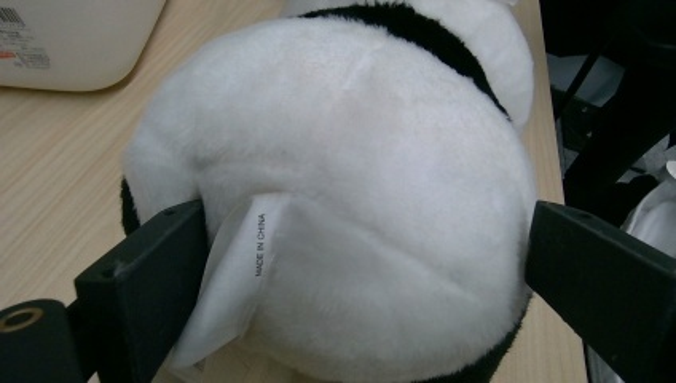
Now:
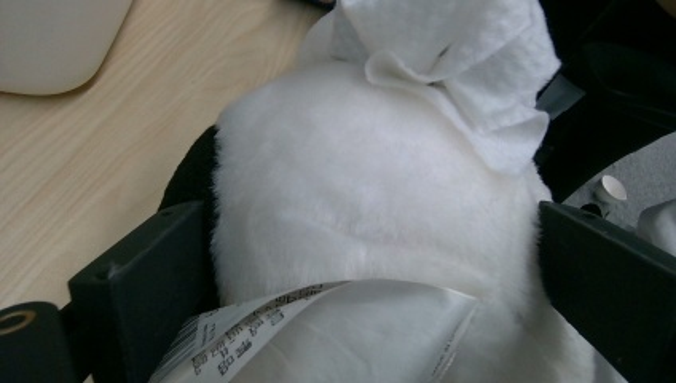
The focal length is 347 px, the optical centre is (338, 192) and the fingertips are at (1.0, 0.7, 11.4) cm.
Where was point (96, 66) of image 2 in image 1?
[132, 62]
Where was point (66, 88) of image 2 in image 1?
[105, 84]
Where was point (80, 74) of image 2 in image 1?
[117, 70]
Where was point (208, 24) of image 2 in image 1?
[232, 22]
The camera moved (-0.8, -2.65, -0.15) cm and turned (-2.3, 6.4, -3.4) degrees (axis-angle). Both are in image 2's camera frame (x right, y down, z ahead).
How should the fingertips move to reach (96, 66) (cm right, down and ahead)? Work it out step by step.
In image 1: (132, 62)
Lens distortion: small
Corrected for the turn = (132, 62) rotated by (2.3, -6.4, 3.4) degrees = (81, 21)
Parallax in y = 21 - 66 = -45 px
Pixels from centre = 21 - 192 = -171 px
Depth = (focal length · move down - pixels from centre · move ahead) / parallax = (347 · (-2.65) - (-171) · (-0.15)) / (-45) = (-919.55 - 25.65) / (-45) = -945.2 / (-45) = 21.0 cm
Right of the camera ≈ -14.8 cm
Down from the camera ≈ -7.7 cm
From the fingertips = (right, down, depth) - fingertips = (-14.8, -7.7, 21.0) - (1.0, 0.7, 11.4) = (-15.8, -8.4, 9.6) cm
If I closed now, would that point be between the fingertips? no
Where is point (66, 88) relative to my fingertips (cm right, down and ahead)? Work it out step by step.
In image 1: (105, 84)
Lens distortion: small
Corrected for the turn = (105, 84) rotated by (2.3, -6.4, 3.4) degrees = (48, 42)
Parallax in y = 42 - 88 = -46 px
Pixels from centre = 42 - 192 = -150 px
Depth = (focal length · move down - pixels from centre · move ahead) / parallax = (347 · (-2.65) - (-150) · (-0.15)) / (-46) = (-919.55 - 22.5) / (-46) = -942.05 / (-46) = 20.5 cm
Right of the camera ≈ -16.3 cm
Down from the camera ≈ -6.2 cm
From the fingertips = (right, down, depth) - fingertips = (-16.3, -6.2, 20.5) - (1.0, 0.7, 11.4) = (-17.3, -6.9, 9.1) cm
If I closed now, would that point be between the fingertips? no
